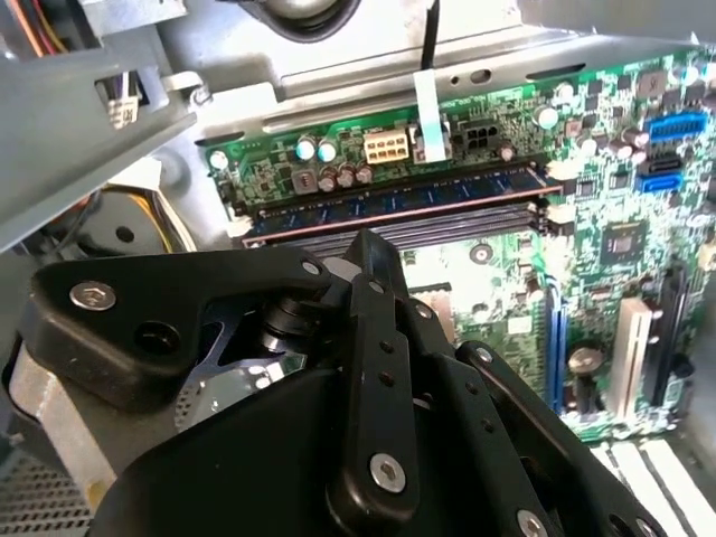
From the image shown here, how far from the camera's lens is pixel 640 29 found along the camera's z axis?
0.346 ft

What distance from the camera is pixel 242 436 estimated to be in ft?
0.21

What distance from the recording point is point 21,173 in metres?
0.11

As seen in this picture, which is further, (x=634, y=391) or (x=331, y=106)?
(x=634, y=391)

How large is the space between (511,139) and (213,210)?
0.15m

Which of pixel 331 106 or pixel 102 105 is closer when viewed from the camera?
pixel 102 105

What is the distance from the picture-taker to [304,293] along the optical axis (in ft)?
0.35

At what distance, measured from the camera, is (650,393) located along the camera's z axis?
0.883 ft

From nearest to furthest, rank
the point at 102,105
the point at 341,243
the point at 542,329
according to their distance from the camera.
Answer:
the point at 102,105 < the point at 341,243 < the point at 542,329

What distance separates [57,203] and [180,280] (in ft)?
0.18

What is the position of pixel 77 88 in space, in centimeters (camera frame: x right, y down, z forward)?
(-8.4, -5.4, 13.2)

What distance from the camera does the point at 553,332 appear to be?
243 millimetres

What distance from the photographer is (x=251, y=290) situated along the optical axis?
9.4 cm

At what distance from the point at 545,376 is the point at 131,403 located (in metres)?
0.26

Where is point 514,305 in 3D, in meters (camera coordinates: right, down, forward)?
(0.088, 0.021, 0.247)

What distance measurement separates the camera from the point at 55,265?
0.233 feet

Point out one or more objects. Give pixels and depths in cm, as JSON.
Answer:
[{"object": "ram", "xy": [392, 200], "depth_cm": 19.4}]

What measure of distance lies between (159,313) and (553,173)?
0.17 metres
